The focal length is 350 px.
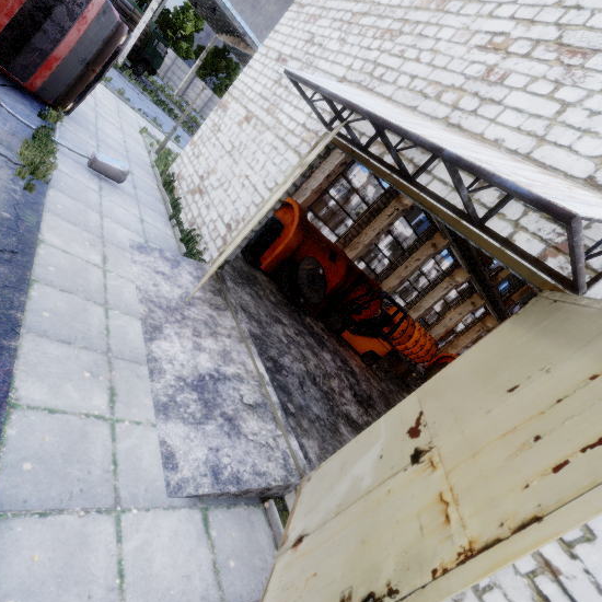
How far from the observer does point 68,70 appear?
8.83 metres

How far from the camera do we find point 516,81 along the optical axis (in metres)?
5.37

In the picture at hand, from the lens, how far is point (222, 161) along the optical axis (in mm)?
10426

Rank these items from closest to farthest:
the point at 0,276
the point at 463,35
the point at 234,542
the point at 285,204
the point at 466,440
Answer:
the point at 466,440 < the point at 234,542 < the point at 0,276 < the point at 463,35 < the point at 285,204

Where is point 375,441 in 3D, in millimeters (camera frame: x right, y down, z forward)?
(856, 1633, 4004)

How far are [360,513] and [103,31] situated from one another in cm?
1174

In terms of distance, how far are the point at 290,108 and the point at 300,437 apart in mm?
7893

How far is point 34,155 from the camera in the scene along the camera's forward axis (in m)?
6.67

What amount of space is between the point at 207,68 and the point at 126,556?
59.9 m

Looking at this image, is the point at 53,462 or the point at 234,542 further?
the point at 234,542

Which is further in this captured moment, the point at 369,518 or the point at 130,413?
the point at 130,413

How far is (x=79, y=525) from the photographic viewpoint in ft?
9.09

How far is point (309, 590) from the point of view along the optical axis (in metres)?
2.64

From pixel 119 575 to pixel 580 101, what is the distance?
23.5ft

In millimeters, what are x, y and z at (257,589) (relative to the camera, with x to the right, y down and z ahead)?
(-466, 3073, 3553)

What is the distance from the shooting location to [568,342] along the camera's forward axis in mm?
2846

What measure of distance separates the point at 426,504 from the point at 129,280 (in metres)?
5.65

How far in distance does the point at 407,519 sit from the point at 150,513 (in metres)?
2.46

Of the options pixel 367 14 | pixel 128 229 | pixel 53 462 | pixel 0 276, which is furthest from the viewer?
pixel 367 14

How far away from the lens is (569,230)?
289 cm

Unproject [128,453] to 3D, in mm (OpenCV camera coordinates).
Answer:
(-1858, 1645, 3604)

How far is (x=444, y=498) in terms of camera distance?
239cm
